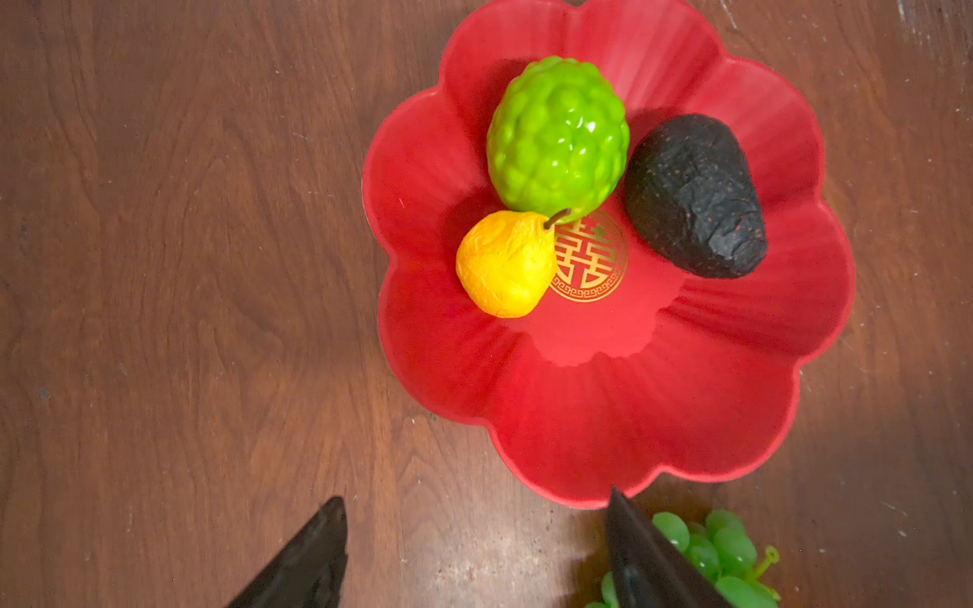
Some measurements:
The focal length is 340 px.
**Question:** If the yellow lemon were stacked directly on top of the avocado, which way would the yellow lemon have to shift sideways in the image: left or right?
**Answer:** Right.

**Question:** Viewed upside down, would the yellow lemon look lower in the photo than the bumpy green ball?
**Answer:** No.

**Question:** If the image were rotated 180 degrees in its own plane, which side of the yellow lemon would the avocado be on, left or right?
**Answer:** Left.

